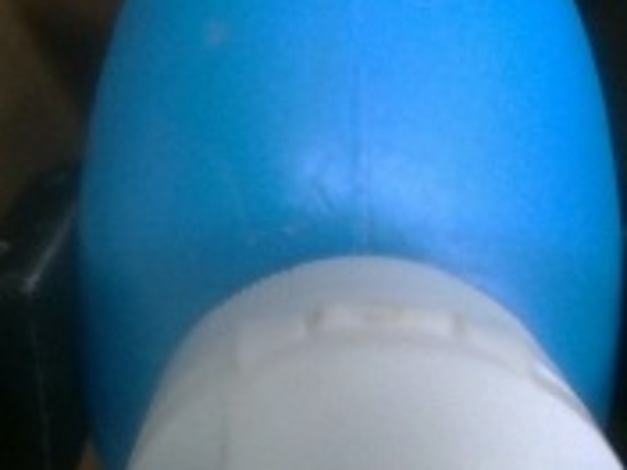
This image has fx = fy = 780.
Operator: depth from camera for the point at (x=318, y=108)
Measure in centimetres.
Robot: 7.1
Operator: Range to the point at (x=244, y=229), in centimetres?
Robot: 7.2
Operator: Can you tell how far the point at (x=479, y=55) is from the camera, in centimetres?
Robot: 7.5
Operator: The point at (x=187, y=190): less than 3 cm from camera? Return a boolean.
Robot: False
Operator: How long would a straight line from the point at (x=315, y=222) to the point at (x=187, y=190) be, in centimetres?
Robot: 1.3
